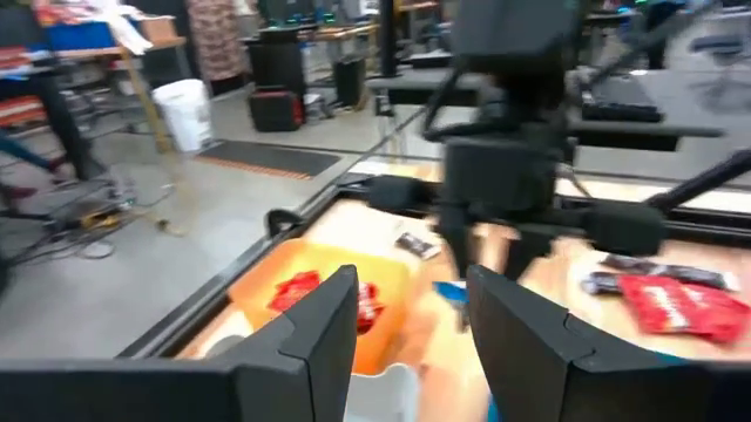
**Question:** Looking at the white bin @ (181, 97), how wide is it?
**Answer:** Maybe 0.41 m.

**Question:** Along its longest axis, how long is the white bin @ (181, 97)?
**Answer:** 0.68 m or so.

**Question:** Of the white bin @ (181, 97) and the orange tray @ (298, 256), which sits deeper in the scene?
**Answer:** I think the white bin.

